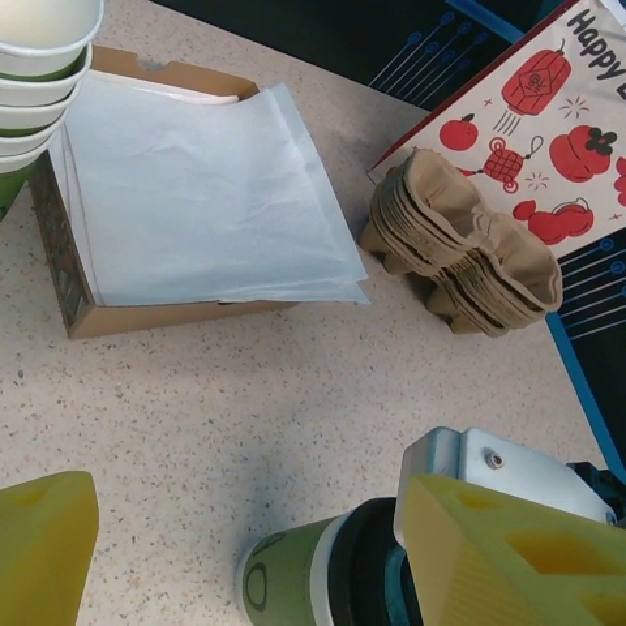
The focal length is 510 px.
Does the cup at 282,579 sit on the left-hand side of the gripper in this picture? True or false?
False
How far above or below the gripper's pointing line is the cup at 282,579 in the wrist camera image? I need it in m.
Down by 0.193 m
Distance the end effector must still advance to draw level with the cup at 282,579? I need it in m.
0.120 m
